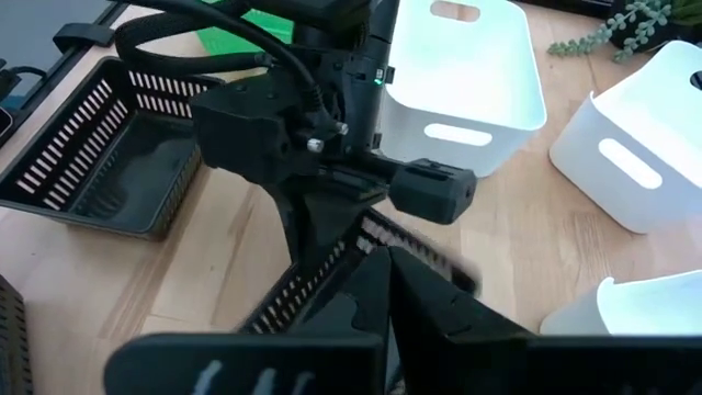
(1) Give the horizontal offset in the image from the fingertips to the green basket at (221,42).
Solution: Approximately 149 millimeters left.
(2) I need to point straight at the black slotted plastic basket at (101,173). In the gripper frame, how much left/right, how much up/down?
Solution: Move the gripper 226 millimeters left and 30 millimeters down.
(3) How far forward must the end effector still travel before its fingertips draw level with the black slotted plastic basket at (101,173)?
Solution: Estimated 193 millimeters.
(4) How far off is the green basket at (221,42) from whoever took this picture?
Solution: Roughly 371 millimeters.
